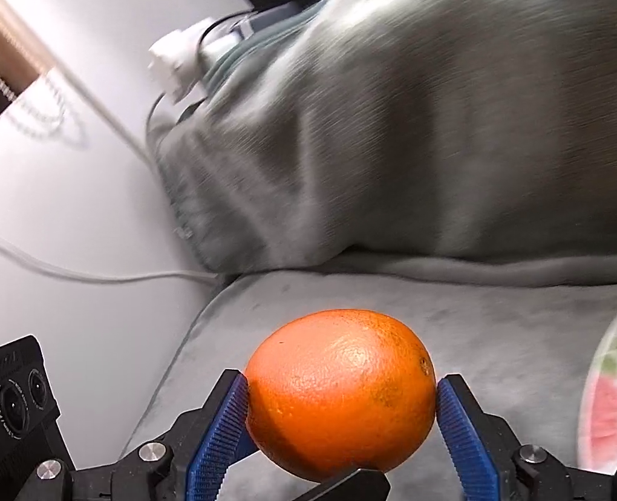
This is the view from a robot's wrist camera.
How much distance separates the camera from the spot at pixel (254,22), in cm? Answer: 26.0 centimetres
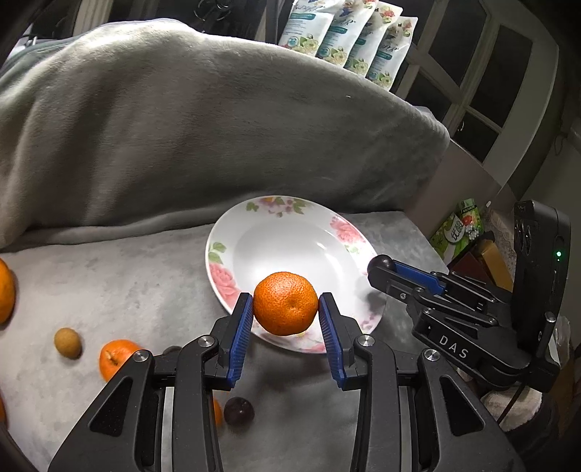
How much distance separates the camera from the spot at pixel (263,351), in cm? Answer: 16.4 centimetres
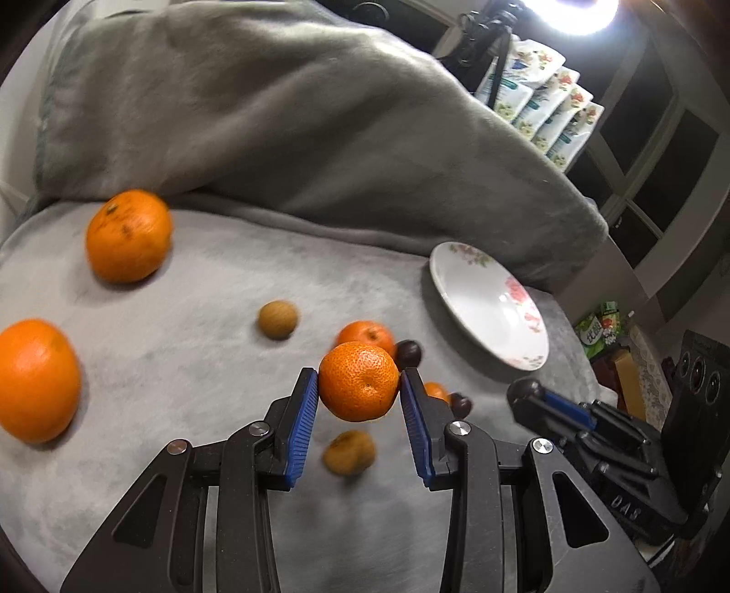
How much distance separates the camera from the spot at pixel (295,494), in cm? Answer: 12.4 centimetres
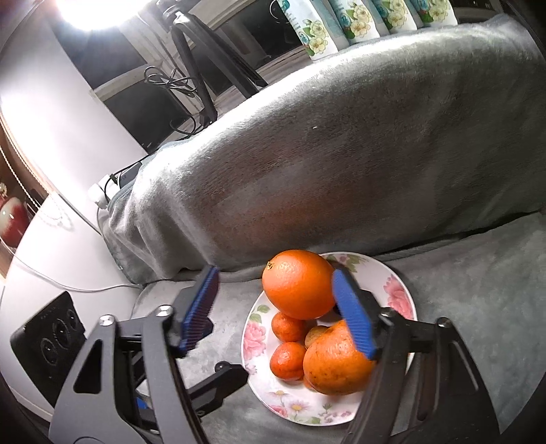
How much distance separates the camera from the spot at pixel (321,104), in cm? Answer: 11.4 centimetres
